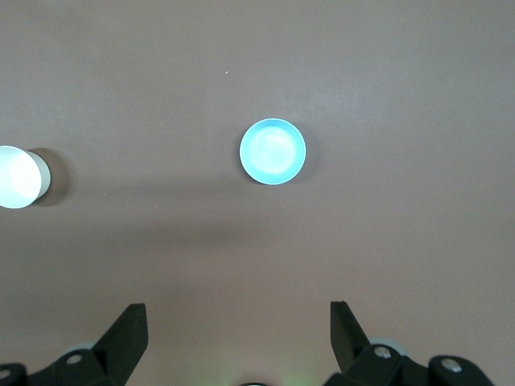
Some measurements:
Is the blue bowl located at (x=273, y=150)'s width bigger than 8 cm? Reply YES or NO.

YES

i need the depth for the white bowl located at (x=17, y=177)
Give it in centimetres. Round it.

59 cm

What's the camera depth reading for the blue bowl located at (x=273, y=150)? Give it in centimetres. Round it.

60 cm

